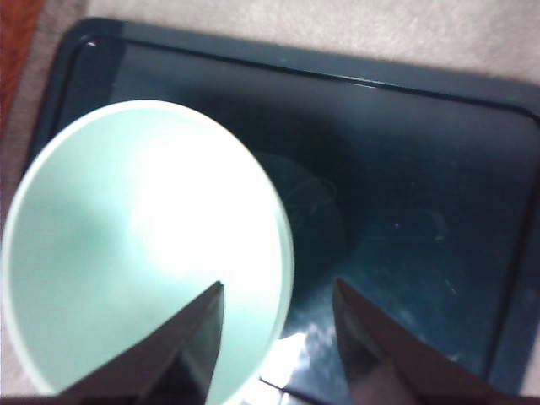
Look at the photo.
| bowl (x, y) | (143, 252) |
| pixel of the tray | (423, 211) |
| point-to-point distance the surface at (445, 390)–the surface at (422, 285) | 0.10 m |
